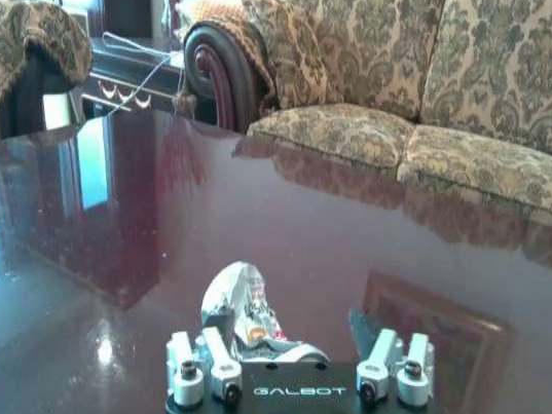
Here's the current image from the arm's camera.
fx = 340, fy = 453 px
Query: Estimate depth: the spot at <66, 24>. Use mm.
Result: 1079 millimeters or so.
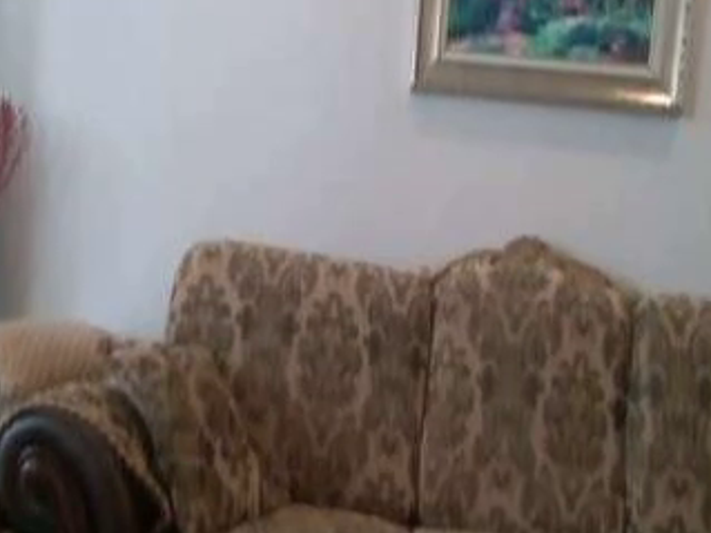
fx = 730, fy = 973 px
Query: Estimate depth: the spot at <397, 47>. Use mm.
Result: 2396 millimeters or so.
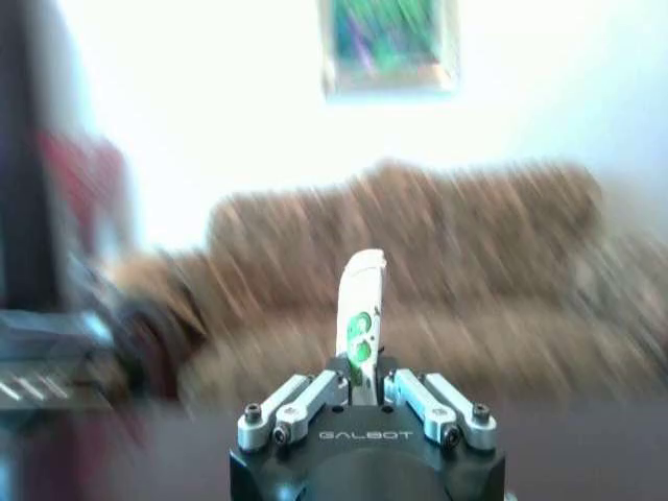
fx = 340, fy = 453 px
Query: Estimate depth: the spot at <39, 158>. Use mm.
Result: 1855 millimeters or so.
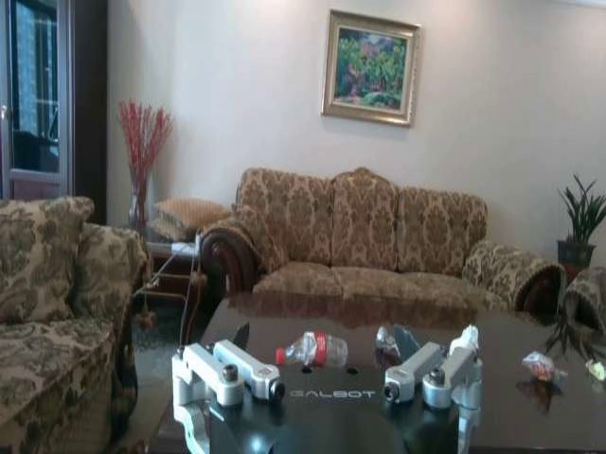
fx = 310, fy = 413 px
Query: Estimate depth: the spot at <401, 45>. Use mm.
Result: 2780 millimeters or so.
